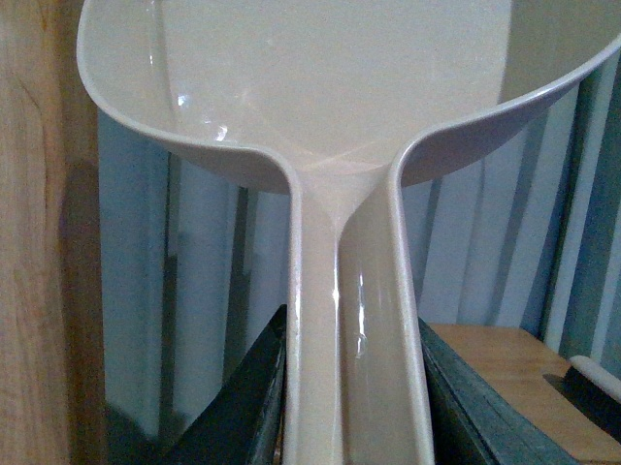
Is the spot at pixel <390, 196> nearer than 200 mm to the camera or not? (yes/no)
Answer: yes
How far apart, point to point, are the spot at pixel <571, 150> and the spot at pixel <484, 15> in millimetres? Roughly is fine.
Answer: 725
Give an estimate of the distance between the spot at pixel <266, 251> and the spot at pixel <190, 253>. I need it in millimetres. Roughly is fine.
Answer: 136
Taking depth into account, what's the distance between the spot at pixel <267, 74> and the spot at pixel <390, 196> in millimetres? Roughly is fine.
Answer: 136
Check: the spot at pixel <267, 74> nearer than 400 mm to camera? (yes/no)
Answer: yes
